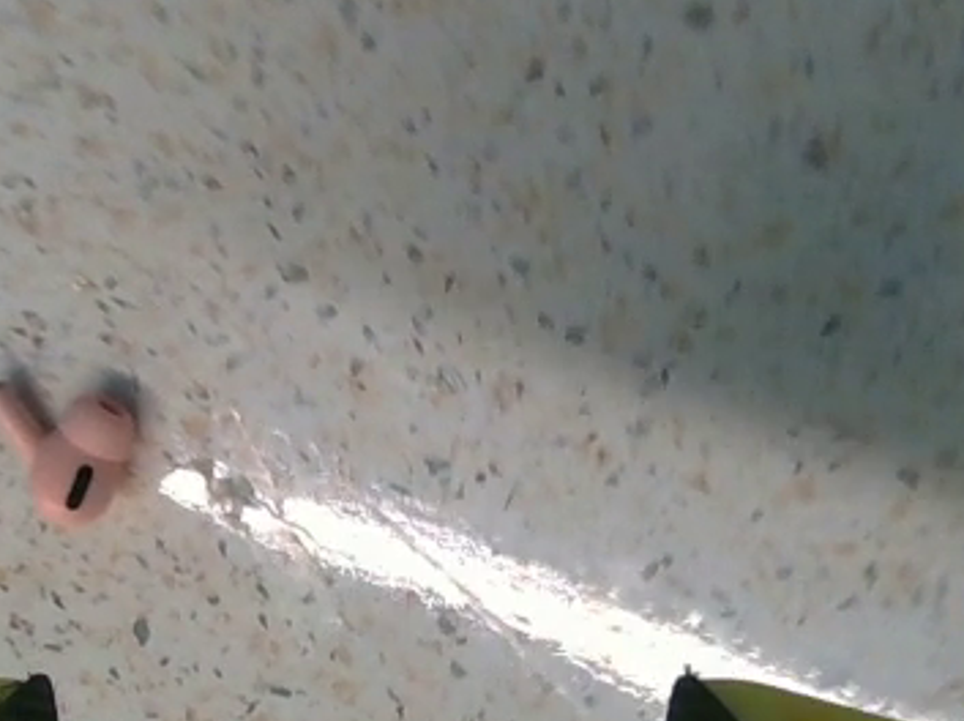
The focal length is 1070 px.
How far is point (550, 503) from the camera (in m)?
0.16
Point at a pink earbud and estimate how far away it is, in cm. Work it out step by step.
Position in the image: (75, 460)
Edges: (26, 460), (129, 410)
Size in the image = √((129 − 26)² + (460 − 410)²) = 114 px
Actual size ≈ 2.0 cm
Depth = focal length × actual size / size in the image = 1070 × 2.0 / 114 = 18.8 cm
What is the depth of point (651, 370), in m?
0.15
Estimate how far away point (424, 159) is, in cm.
16.0
